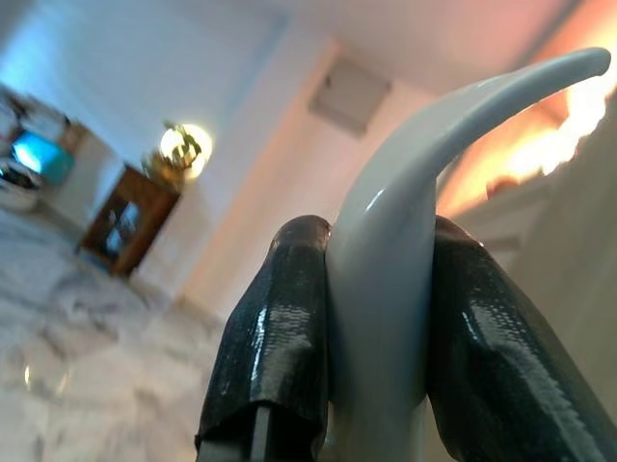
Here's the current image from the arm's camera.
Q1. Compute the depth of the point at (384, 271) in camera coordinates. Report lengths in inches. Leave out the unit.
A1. 2.6

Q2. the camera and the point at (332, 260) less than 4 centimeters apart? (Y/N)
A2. N

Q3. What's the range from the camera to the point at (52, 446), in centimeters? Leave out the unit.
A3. 109.1

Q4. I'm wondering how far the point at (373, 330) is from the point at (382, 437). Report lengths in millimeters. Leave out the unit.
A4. 24

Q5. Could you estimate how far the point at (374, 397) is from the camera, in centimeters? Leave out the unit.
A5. 7.1

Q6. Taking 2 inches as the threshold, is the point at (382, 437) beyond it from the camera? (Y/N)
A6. Y

